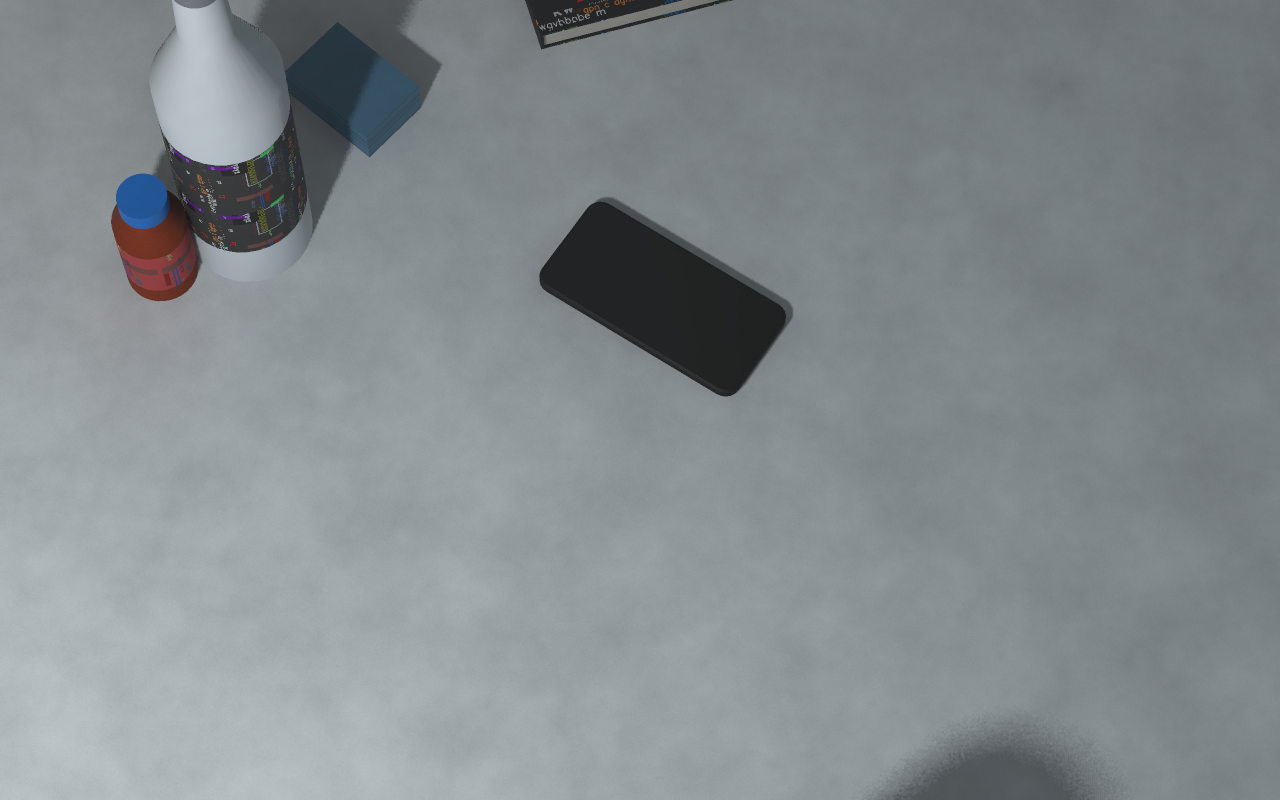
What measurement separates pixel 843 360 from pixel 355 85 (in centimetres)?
34.8

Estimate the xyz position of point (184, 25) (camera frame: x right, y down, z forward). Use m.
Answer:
(-0.246, -0.203, 1.744)

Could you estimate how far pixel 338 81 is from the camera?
200.0cm

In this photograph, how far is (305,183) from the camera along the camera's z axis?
194.4cm

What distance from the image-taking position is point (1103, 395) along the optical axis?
1.946m

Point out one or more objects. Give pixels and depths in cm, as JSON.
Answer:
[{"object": "phone", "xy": [662, 298], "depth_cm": 196.1}]

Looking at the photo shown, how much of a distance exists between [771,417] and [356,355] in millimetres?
254

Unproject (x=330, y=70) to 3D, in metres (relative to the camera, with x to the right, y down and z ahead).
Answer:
(-0.192, -0.205, 2.003)

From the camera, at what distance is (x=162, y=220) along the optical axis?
6.220ft

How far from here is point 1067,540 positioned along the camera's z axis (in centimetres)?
190.7

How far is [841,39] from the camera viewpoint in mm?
2045

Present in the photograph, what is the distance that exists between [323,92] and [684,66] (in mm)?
229

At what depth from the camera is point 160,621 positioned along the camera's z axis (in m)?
1.883

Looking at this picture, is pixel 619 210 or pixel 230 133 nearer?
pixel 230 133

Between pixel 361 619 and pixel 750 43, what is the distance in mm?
453

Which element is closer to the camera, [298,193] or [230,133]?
[230,133]

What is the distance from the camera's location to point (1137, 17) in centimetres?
205.3
